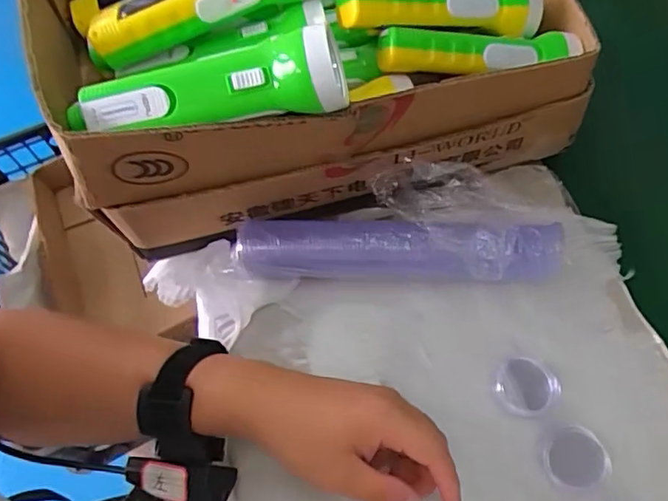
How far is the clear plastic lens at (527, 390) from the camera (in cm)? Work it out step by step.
Endpoints: (493, 387), (560, 387)
Real size ≈ 5.0 cm
Size in pixels = 560 - 493 = 67 px
Focal length ≈ 550 px
Distance = focal length × real size / size in pixels = 550 × 5.0 / 67 = 41.0 cm
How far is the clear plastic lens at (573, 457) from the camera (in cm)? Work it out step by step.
Endpoints: (543, 458), (609, 458)
Real size ≈ 4.7 cm
Size in pixels = 609 - 543 = 66 px
Distance = focal length × real size / size in pixels = 550 × 4.7 / 66 = 39.2 cm
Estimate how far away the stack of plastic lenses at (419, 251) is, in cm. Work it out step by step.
Endpoints: (234, 249), (561, 253)
Real size ≈ 27.0 cm
Size in pixels = √((561 - 234)² + (253 - 249)²) = 327 px
Distance = focal length × real size / size in pixels = 550 × 27.0 / 327 = 45.4 cm
